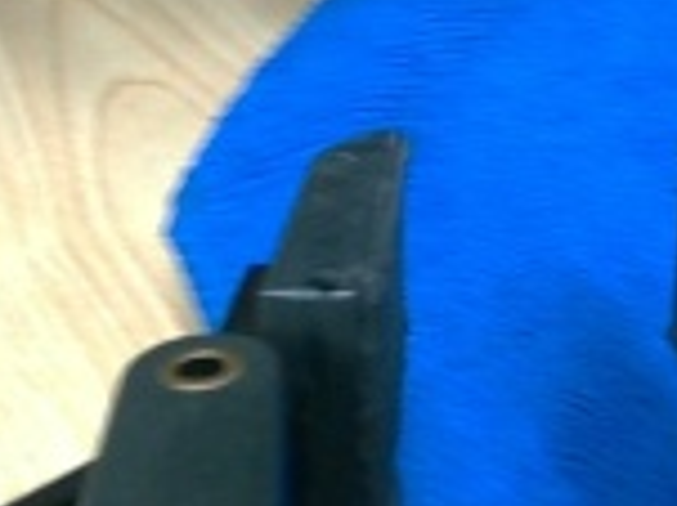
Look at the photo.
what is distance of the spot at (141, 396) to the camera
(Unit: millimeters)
68 millimeters
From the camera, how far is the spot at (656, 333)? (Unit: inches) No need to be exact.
5 inches
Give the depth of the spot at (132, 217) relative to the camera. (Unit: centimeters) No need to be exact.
16 centimeters
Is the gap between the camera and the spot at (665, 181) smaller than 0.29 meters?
yes
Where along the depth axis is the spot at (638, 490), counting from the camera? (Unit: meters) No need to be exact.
0.12 meters
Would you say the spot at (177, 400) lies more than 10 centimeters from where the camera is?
no
